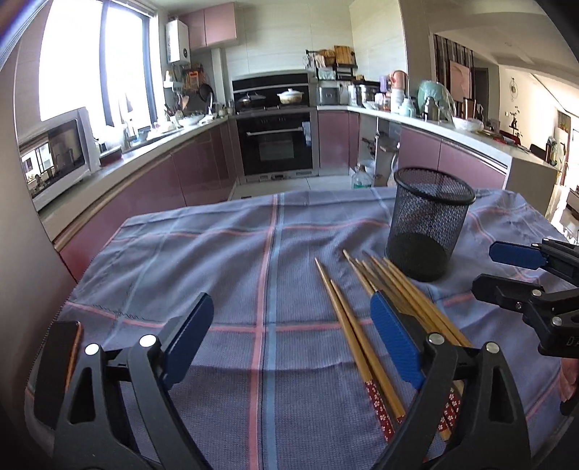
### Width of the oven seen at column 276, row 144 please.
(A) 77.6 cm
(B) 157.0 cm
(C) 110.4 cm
A

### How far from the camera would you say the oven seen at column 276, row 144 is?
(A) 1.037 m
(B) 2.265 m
B

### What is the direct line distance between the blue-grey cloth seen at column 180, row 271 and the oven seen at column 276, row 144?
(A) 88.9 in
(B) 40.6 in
A

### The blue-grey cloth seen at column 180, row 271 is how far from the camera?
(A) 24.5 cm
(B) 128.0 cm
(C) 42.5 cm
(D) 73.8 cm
A

